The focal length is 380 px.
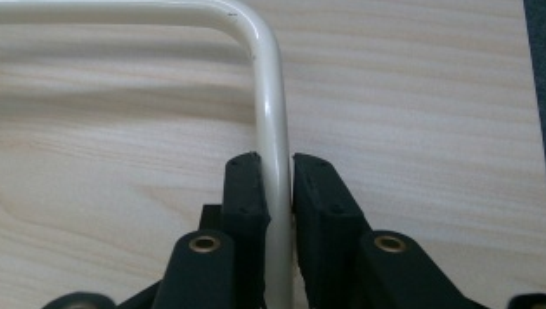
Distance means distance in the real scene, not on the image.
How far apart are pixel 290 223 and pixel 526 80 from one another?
0.128 meters

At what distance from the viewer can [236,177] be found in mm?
89

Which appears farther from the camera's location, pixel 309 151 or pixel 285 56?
pixel 285 56

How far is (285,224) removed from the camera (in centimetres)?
9.3

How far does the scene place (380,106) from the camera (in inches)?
6.11

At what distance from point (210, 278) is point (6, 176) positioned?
12.5 centimetres

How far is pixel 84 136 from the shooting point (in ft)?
0.486

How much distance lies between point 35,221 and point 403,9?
17.9 cm

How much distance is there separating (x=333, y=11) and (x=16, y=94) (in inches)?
5.82

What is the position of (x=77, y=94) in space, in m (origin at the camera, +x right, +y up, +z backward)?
(-0.085, 0.026, -0.157)

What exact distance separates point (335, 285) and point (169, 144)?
0.306ft

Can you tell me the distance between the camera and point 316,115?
15.3 cm

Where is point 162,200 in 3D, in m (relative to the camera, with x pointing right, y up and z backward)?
(-0.041, -0.017, -0.137)

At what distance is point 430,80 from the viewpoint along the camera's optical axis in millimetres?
161

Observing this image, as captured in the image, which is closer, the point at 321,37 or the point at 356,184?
the point at 356,184

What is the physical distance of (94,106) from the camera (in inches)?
6.07

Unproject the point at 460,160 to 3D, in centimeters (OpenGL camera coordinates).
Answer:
(6.9, -0.2, -14.5)

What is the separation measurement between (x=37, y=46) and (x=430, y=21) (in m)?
0.182

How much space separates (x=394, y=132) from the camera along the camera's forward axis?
5.91 inches

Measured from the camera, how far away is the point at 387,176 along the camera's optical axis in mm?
142

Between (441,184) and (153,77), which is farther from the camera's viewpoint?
(153,77)
